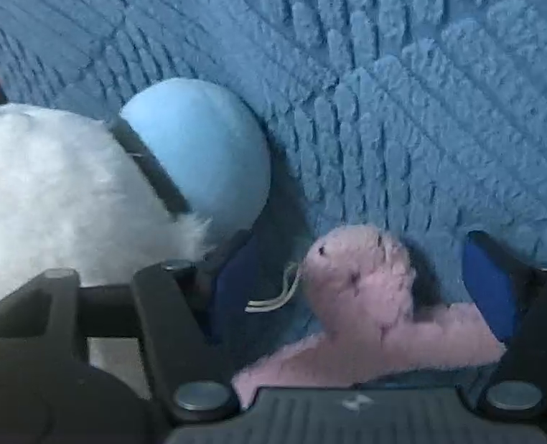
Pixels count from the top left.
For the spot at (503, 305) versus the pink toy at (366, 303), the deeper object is the pink toy at (366, 303).
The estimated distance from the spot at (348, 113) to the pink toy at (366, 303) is 6.2 cm.
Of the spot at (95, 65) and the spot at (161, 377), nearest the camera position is the spot at (161, 377).
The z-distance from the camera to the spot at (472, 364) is 16.3 cm.
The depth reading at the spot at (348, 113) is 14.7 cm.
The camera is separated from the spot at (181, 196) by 16.6 cm.
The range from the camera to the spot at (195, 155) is 16.9 cm.
